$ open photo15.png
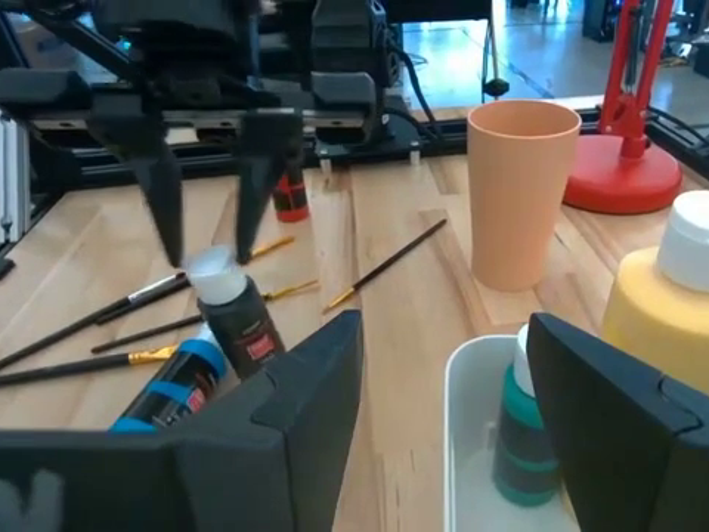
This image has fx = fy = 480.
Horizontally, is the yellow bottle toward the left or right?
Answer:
right
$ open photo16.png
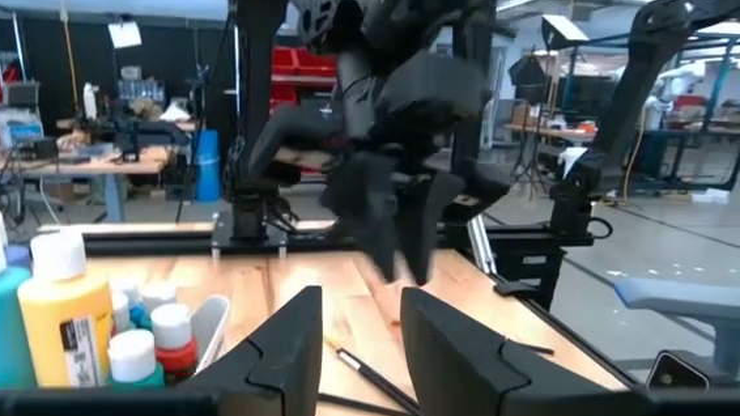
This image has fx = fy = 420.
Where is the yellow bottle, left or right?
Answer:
left
